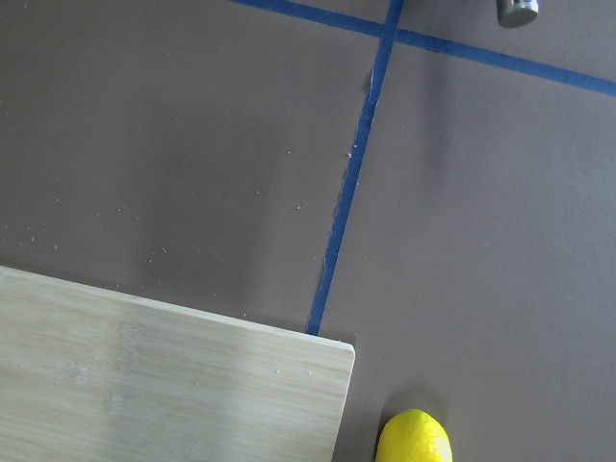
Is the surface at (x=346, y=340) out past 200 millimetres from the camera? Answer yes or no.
yes
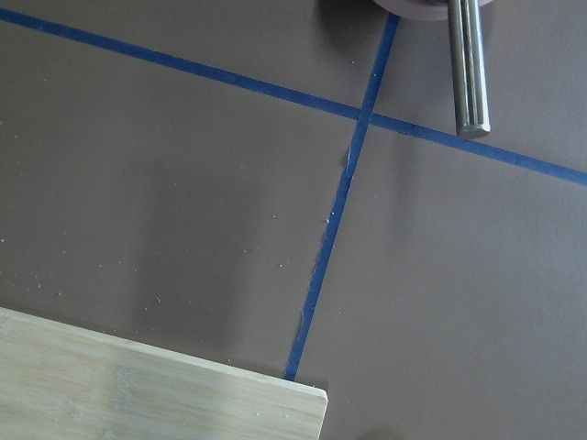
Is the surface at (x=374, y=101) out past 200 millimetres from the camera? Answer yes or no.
yes
